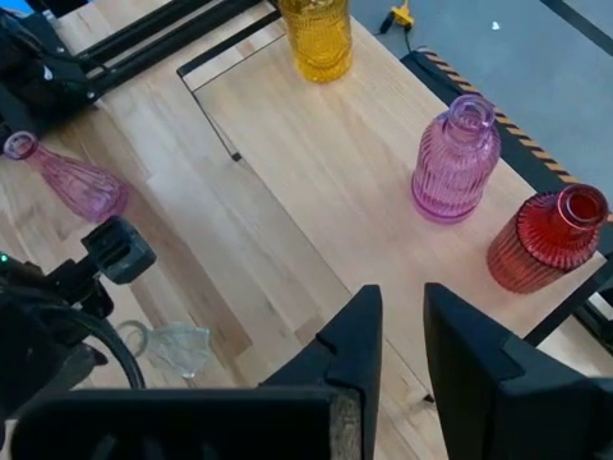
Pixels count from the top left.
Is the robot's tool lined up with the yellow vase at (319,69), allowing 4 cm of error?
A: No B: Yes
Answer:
A
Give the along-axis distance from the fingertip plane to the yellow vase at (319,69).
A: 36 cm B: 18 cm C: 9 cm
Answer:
A
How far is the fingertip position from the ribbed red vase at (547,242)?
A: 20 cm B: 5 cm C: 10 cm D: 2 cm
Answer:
A
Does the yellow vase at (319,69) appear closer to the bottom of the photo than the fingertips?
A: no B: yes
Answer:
A
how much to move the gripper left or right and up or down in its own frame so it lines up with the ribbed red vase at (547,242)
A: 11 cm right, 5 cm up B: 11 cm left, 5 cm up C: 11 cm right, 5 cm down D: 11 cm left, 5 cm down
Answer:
C
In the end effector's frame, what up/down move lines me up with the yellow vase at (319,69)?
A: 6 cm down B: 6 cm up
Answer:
B
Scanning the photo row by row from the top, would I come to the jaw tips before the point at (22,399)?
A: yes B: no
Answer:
A
